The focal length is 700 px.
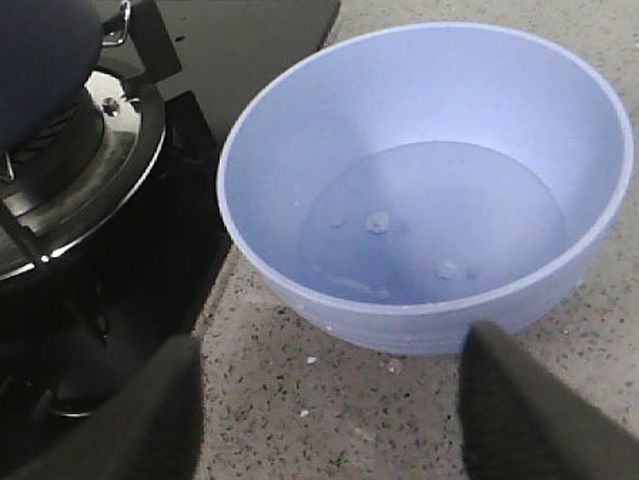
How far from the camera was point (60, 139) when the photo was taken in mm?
355

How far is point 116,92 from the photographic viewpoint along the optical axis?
411 mm

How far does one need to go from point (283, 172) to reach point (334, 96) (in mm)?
42

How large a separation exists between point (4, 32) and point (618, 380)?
10.84 inches

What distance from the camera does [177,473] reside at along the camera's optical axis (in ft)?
0.326

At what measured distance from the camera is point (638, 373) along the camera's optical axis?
258 mm

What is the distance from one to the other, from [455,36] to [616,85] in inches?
4.51

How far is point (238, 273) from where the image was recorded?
0.326m

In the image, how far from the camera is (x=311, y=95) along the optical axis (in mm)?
302

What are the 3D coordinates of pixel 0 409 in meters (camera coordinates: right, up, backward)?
(-0.131, -0.069, -0.298)

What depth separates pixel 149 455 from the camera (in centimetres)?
8.6

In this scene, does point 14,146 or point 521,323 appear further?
point 14,146

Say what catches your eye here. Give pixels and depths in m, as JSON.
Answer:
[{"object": "periwinkle bowl", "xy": [428, 183], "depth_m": 0.313}]

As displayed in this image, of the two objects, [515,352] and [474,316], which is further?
[474,316]

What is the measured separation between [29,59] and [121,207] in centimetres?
8.7

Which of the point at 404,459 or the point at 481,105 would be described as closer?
the point at 404,459

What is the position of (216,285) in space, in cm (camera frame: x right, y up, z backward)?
(-4.7, -2.0, -32.4)

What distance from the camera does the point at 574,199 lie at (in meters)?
0.279
